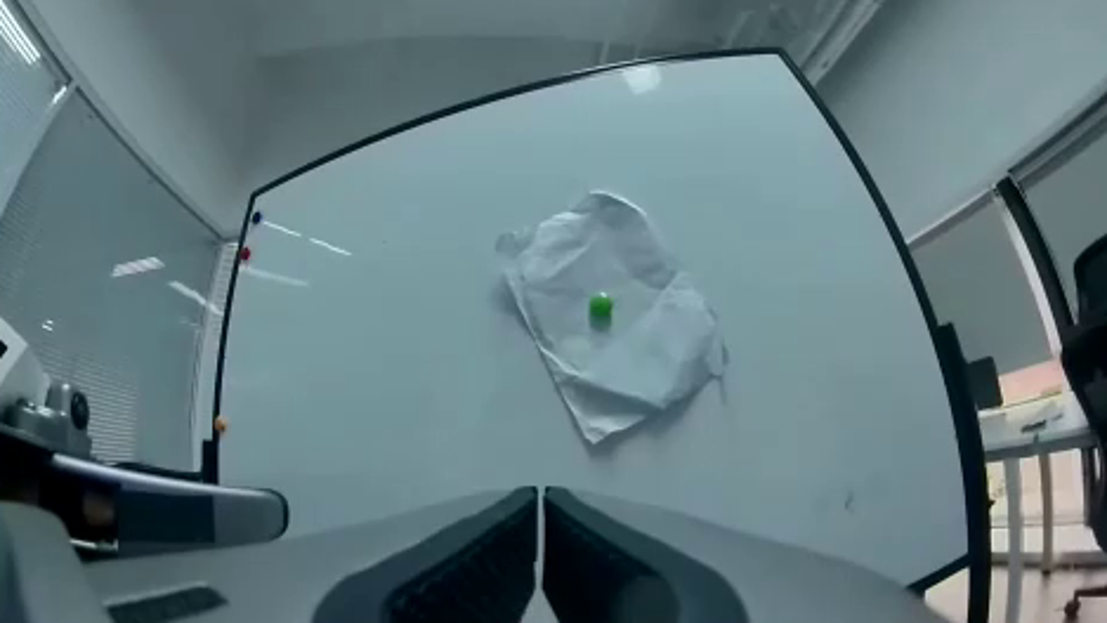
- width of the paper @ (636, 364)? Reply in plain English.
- The width across the paper @ (636, 364) works out to 206 mm.
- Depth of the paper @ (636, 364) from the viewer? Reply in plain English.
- The paper @ (636, 364) appears at a camera distance of 412 mm.
